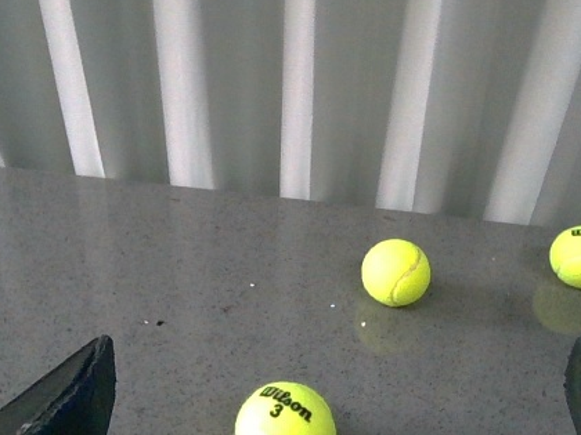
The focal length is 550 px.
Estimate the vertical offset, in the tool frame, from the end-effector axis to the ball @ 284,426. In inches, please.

down 8.1 in

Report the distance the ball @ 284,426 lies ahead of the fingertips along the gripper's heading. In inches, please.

6.7 in

